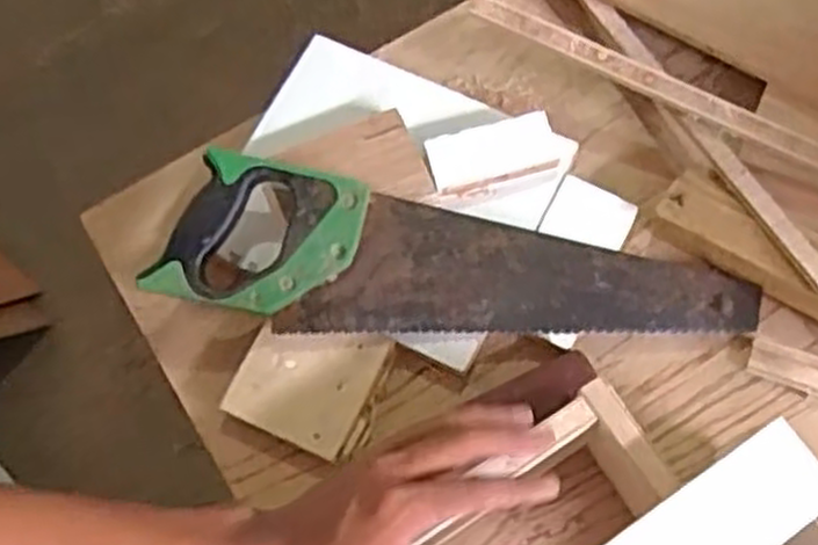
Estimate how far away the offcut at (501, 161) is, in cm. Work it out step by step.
Edge pixels: (431, 177), (574, 141)
Actual span ~ 11.6 cm
Span in pixels = sqrt((574 - 431)**2 + (177 - 141)**2) = 147 px
Focal length ~ 910 px
Depth = focal length * actual span / span in pixels = 910 * 11.6 / 147 = 71.8 cm
